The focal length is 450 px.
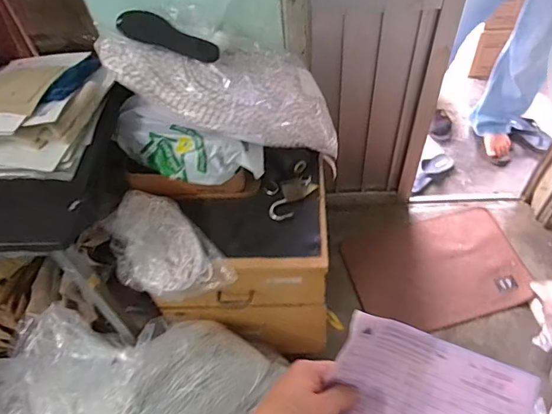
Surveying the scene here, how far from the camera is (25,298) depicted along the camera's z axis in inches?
44.12

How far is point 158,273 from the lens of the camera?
2.885ft

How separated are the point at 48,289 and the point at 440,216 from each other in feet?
4.096

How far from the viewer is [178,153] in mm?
929

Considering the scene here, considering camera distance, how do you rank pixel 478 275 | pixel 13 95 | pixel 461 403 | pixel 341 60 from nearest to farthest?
pixel 461 403, pixel 13 95, pixel 341 60, pixel 478 275

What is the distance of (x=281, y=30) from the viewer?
3.174 feet

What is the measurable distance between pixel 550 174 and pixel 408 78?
60.8cm

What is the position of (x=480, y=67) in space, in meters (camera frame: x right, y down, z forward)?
(0.878, -0.598, 1.933)

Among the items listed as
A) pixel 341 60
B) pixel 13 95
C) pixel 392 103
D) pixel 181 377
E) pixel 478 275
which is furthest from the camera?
pixel 478 275

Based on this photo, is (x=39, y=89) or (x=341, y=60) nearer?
(x=39, y=89)

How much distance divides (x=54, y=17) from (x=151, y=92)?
0.350 m

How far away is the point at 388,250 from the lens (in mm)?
1499

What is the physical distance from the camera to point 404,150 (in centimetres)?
141.6

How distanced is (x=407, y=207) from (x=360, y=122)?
1.327 feet

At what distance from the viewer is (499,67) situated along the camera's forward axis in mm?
1586

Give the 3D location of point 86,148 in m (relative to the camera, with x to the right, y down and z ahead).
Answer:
(-0.365, -0.112, 0.880)

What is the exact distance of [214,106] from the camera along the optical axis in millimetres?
895

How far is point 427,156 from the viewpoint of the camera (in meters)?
1.712

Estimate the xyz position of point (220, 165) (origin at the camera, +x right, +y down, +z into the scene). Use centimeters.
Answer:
(-11.2, -8.5, 92.8)

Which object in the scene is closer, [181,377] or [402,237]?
[181,377]

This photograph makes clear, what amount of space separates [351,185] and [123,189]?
2.756 feet

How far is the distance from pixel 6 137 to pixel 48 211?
0.163 metres

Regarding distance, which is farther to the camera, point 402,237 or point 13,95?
point 402,237
